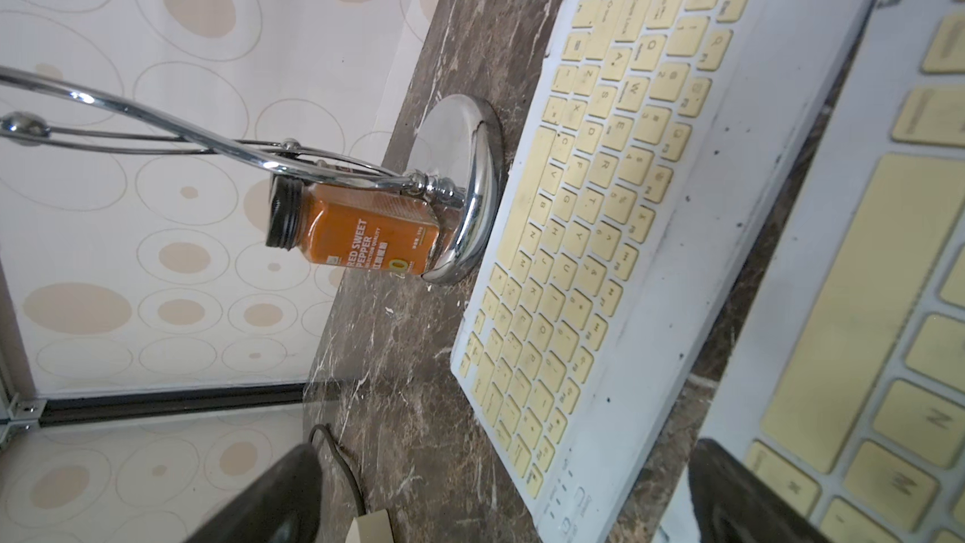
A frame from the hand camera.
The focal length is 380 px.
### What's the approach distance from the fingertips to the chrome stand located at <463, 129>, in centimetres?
21.7 centimetres

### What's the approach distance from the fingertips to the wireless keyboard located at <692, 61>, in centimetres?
10.3 centimetres

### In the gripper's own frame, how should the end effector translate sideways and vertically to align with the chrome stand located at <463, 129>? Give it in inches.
left 1.3 inches, then up 1.4 inches

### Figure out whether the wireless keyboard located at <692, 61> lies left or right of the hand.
right

